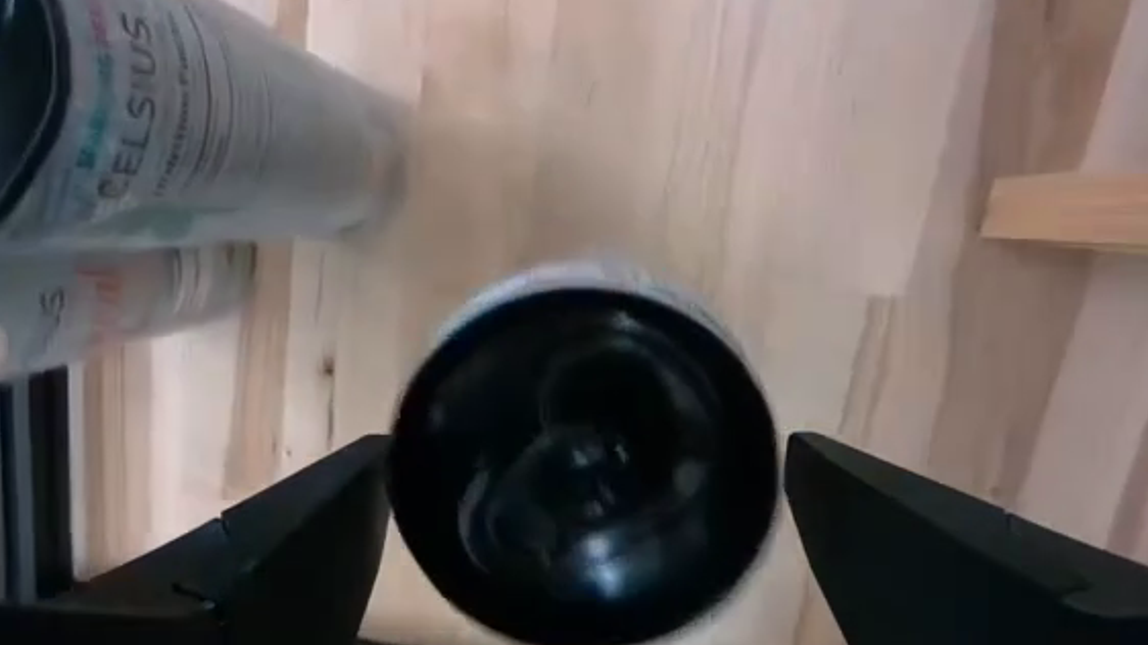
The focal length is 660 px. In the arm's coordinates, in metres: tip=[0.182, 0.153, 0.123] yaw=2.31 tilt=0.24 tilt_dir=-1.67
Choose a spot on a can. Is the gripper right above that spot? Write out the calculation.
Can: at (107, 117)
Where the gripper would land: (596, 465)
Error right in the picture ≈ -0.072 m
Error up in the picture ≈ 0.055 m
Picture right, in the arm's axes = (cos(yaw), sin(yaw)) = (cos(2.31), sin(2.31)) = (-0.674, 0.739)
Picture up, in the arm's axes = (-sin(yaw), cos(yaw)) = (-0.739, -0.674)
Move = error right × picture right + error up × picture up = -0.072 × (-0.674, 0.739) + 0.055 × (-0.739, -0.674) = (0.008, -0.090) m
Target = tip + move = (0.182, 0.153) + (0.008, -0.090) = (0.190, 0.063) m
Distance to move = √(0.008² + (-0.090)²) = 0.090 m
Lined up (within 0.02 m)? 0.090 ≥ 0.02, so no
